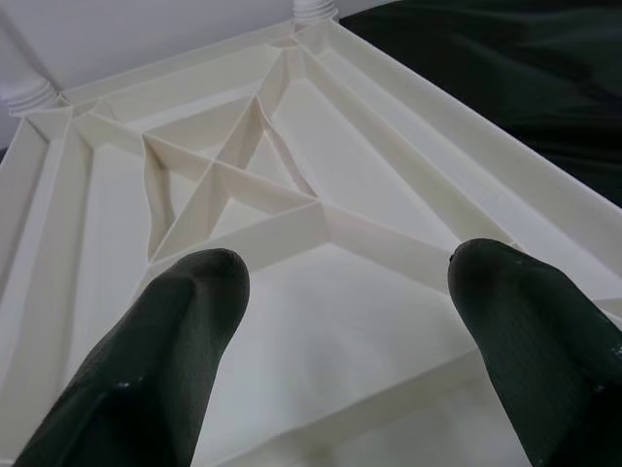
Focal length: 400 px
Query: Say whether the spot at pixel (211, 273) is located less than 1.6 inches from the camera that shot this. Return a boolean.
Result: false
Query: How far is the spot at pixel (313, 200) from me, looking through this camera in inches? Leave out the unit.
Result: 8.5
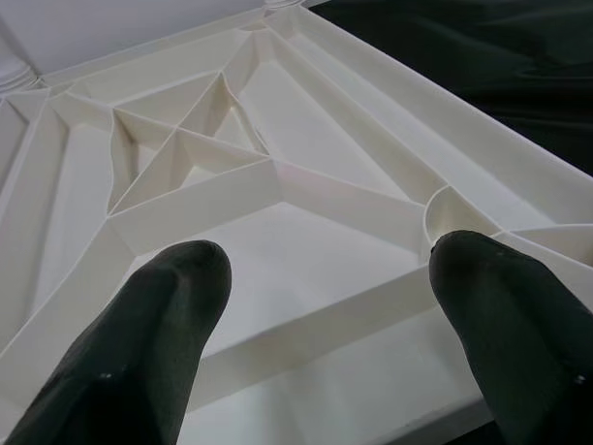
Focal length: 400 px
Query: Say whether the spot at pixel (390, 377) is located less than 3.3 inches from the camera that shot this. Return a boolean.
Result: false
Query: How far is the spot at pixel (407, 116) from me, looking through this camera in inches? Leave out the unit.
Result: 10.9
